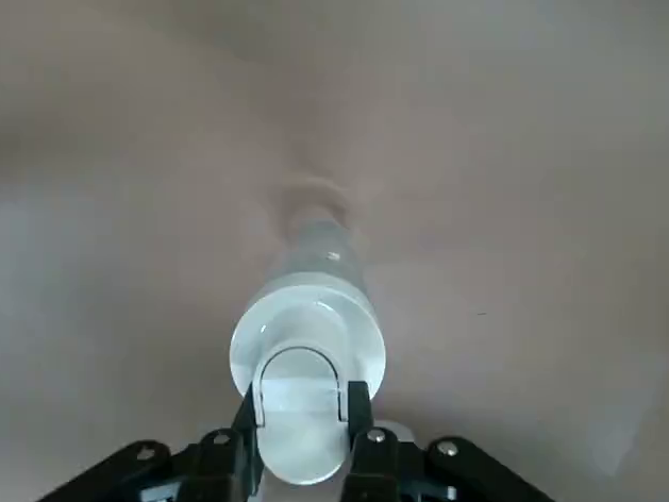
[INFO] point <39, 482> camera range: 431 mm
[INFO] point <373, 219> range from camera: 388 mm
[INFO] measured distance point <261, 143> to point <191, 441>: 315 mm
